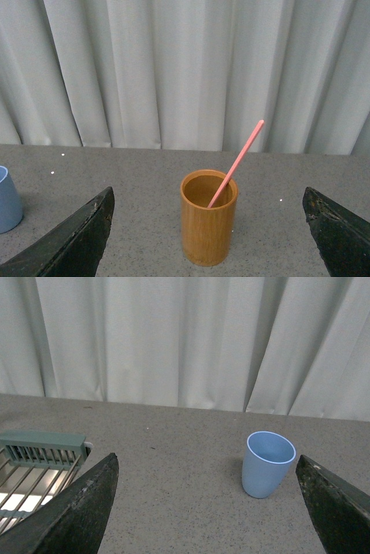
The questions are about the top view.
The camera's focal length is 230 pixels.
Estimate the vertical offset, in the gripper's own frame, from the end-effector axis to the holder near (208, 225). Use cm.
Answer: Down by 18.2cm.
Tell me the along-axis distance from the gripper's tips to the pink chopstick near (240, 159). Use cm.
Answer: 19.2cm.
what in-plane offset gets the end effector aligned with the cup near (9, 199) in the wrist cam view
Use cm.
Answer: Left by 31.4cm / down by 21.7cm.
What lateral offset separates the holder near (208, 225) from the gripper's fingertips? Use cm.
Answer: Right by 2.3cm.
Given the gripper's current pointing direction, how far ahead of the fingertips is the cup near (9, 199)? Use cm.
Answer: 21.6cm.
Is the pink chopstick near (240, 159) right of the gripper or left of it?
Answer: Right.
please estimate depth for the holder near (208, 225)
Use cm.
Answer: 30.6cm.
